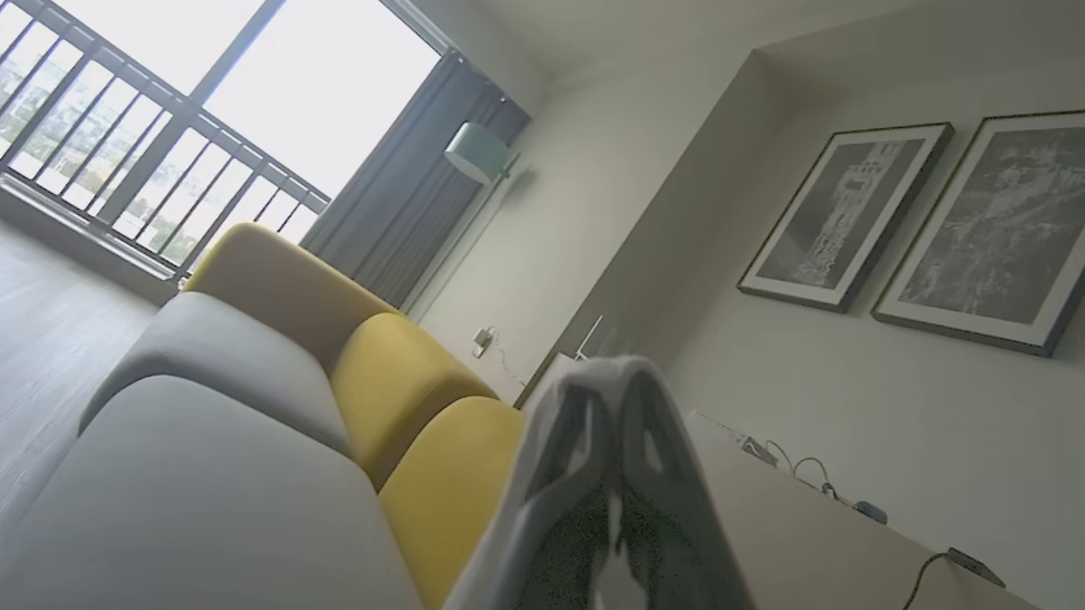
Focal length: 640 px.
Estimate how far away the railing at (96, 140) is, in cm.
311.8
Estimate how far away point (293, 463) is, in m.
1.265
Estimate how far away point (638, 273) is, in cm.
220.4
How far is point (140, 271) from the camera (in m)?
3.083
